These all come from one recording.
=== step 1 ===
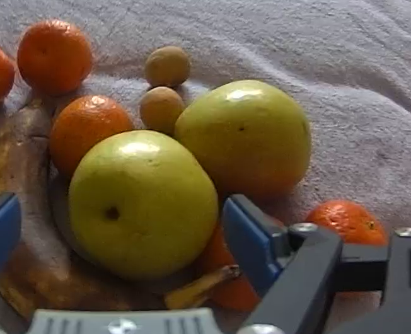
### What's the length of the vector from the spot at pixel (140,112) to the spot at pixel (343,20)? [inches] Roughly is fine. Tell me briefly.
~7 in

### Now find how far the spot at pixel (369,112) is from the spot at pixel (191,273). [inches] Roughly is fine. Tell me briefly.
My estimate is 6 in.

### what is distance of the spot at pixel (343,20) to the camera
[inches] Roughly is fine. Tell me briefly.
Around 13 in.

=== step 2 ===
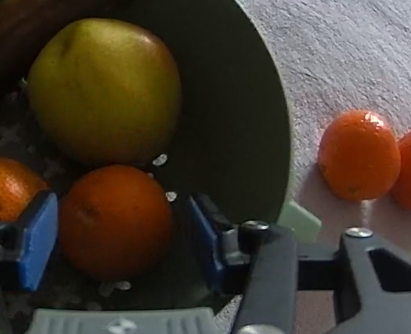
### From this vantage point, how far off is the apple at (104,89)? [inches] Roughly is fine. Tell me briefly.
I'd say 7 in.

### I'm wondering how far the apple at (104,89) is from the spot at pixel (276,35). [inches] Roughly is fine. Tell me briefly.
Estimated: 6 in.

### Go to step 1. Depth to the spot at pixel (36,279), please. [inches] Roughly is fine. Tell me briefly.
7 in from the camera.

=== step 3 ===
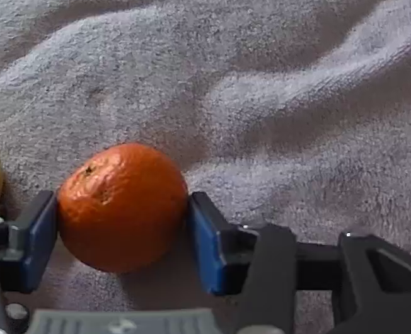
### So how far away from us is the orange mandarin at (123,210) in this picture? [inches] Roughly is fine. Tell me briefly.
Its depth is about 5 in.

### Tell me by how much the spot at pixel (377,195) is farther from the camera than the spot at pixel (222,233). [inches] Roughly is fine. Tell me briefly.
Depth difference is 2 in.

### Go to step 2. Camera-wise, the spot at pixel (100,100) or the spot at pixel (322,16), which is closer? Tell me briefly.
The spot at pixel (100,100) sits closer.

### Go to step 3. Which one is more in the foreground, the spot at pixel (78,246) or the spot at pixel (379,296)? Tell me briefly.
The spot at pixel (379,296) sits closer.

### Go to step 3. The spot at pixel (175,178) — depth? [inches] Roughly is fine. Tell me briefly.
5 in or so.

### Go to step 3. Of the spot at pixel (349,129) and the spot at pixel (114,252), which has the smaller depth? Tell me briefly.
The spot at pixel (114,252), it seems.

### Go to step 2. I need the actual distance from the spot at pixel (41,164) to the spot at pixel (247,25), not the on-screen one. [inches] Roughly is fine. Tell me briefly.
About 4 in.

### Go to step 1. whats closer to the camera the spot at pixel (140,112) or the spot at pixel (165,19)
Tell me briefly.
The spot at pixel (140,112), it seems.

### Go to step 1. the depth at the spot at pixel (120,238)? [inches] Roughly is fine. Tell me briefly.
It's roughly 7 in from the lens.

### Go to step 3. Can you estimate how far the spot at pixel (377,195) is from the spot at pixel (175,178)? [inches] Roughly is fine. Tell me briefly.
3 in or so.

